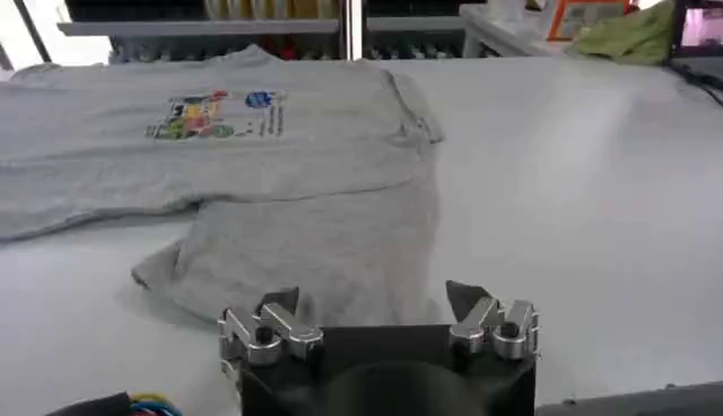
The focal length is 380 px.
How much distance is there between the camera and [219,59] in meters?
0.605

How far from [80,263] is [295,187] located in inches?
6.46

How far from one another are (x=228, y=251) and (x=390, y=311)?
12.3 centimetres

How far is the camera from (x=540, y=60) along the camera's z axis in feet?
2.145

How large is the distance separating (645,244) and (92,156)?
49.5cm

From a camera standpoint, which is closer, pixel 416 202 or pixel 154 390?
pixel 154 390

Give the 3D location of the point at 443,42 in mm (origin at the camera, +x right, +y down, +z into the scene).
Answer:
(312, -694, 1500)

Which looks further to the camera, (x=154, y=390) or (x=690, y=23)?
(x=690, y=23)

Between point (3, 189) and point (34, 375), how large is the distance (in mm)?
214

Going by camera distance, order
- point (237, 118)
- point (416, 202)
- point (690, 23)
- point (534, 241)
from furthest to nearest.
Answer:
point (690, 23)
point (237, 118)
point (416, 202)
point (534, 241)

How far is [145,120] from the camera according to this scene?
0.436 m

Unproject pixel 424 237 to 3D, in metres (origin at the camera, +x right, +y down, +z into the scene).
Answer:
(0.044, 0.017, 0.280)

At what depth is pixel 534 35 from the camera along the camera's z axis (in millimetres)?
824

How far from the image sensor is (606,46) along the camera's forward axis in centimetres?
66.4

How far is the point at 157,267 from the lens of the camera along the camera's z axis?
24.9 centimetres

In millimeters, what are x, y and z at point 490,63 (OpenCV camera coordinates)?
(214, -258, 637)

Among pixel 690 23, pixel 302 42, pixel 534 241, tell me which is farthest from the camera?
pixel 302 42

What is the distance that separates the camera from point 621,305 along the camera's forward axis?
23.3 centimetres

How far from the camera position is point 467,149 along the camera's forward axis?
1.284 ft

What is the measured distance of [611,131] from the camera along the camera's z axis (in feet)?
1.415

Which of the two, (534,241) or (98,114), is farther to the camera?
(98,114)

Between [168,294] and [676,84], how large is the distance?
734 millimetres

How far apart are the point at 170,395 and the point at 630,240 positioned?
322 mm
